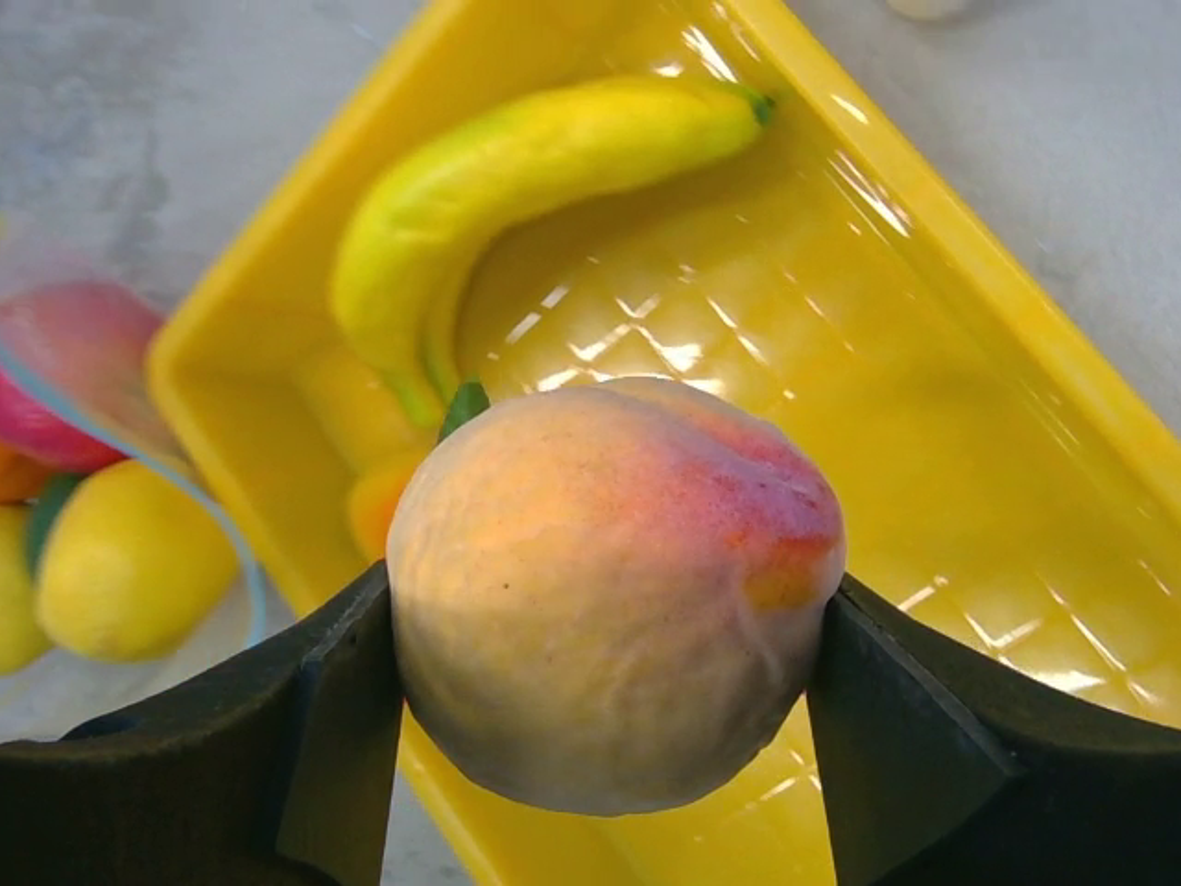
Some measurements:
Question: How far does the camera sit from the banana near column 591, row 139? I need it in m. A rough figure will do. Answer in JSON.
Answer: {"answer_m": 0.23}

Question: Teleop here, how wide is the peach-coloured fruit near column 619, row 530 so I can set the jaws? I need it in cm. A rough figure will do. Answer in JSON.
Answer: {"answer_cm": 7}

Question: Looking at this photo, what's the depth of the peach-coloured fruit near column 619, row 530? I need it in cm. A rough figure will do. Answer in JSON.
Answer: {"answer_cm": 11}

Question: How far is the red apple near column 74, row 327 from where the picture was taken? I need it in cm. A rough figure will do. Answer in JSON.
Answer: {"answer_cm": 29}

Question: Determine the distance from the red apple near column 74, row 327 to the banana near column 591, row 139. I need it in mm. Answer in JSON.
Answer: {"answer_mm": 207}

